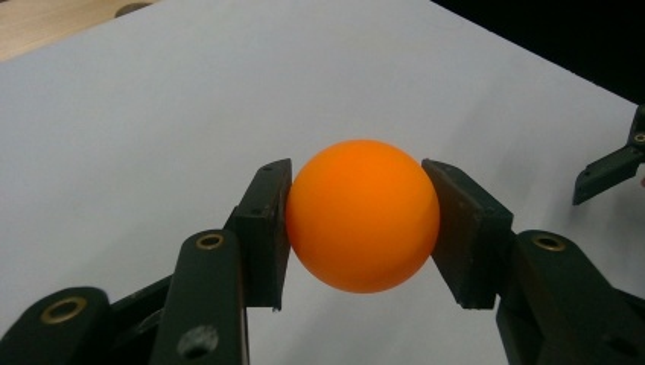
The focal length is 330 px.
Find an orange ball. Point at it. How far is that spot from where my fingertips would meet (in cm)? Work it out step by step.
Where the fingertips would meet: pixel (352, 188), depth ≈ 11.2 cm
Orange ball: pixel (361, 212), depth ≈ 7.9 cm
Ahead = object depth − fingertip depth = 7.9 − 11.2 = -3.3 cm
Right of the fingertips ≈ -0.1 cm
Down from the fingertips ≈ 0.5 cm
Distance = √(ahead² + right² + down²) = √((-3.3)² + (-0.1)² + 0.5²) = 3.3 cm
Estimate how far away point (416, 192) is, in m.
0.09
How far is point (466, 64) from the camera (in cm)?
32.6
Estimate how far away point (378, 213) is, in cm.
7.9
